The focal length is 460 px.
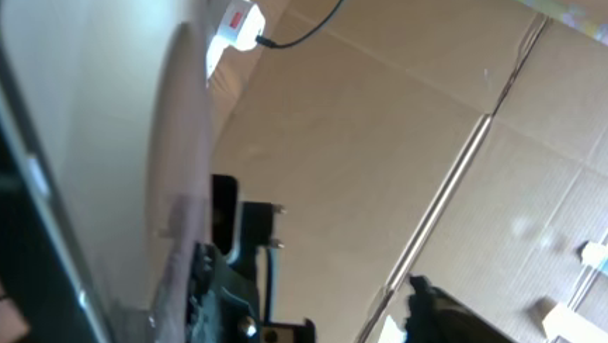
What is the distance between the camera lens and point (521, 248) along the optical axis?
36.31 inches

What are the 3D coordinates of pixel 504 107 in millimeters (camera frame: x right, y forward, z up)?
(383, 893, 124)

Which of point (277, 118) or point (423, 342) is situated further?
point (277, 118)

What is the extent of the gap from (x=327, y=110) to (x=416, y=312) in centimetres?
82.2

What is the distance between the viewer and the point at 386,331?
3.112 feet

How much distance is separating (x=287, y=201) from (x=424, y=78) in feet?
1.188

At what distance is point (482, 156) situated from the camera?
0.904m

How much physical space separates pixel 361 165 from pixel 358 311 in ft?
0.970

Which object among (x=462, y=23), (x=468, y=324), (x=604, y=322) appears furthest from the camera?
(x=604, y=322)

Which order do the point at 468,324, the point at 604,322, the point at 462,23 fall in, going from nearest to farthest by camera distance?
the point at 468,324, the point at 462,23, the point at 604,322

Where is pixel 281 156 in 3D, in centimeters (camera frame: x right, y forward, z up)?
(-4.6, 91.9, 3.1)

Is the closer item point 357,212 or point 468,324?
point 468,324

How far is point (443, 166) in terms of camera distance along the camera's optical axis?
90.9cm

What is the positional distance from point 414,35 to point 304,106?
25.2 cm

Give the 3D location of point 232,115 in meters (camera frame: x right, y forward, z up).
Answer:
(-0.146, 0.913, 0.113)

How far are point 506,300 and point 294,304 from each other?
41.6cm

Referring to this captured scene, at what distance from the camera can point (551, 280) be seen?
3.043 ft

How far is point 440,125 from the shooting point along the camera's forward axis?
90.0cm

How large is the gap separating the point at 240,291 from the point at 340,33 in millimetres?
794

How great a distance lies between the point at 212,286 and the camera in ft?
0.443

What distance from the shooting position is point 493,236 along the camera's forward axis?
3.023ft

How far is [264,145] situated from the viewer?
36.11 inches

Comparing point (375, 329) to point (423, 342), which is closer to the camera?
point (423, 342)
